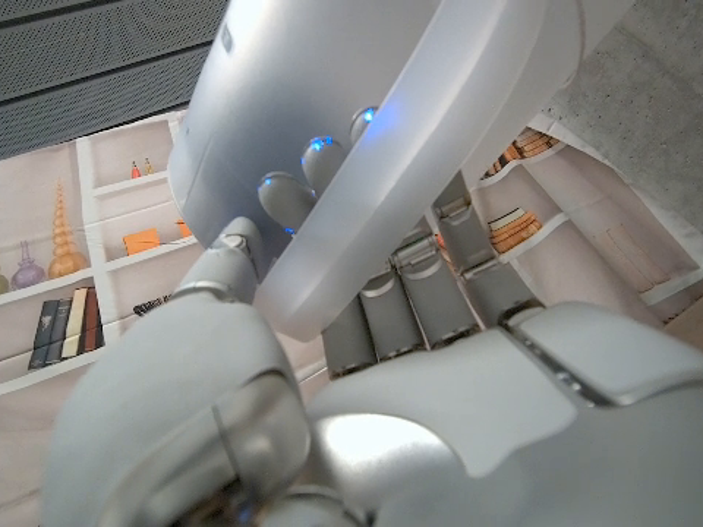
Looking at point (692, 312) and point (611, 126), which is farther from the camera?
point (611, 126)

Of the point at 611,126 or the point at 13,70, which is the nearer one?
the point at 611,126

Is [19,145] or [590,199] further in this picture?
[19,145]

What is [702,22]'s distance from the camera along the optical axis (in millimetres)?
550

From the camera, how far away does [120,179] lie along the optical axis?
2.082ft

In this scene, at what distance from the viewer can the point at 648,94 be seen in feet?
2.12

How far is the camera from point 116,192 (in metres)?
0.62

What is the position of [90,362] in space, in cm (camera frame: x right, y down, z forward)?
(-39.3, 13.7, 48.3)

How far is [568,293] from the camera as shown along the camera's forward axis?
0.61m

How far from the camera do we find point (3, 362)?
0.47 m

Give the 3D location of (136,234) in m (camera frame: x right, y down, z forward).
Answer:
(-0.388, -0.047, 0.587)

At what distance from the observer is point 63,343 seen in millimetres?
491

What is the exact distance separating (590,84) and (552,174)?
0.628 feet

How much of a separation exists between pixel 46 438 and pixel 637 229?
42.35 inches

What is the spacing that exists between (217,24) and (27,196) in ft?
3.33

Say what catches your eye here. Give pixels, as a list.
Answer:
- cup (371, 133)

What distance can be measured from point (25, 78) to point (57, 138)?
0.20m

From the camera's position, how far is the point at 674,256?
0.65 m
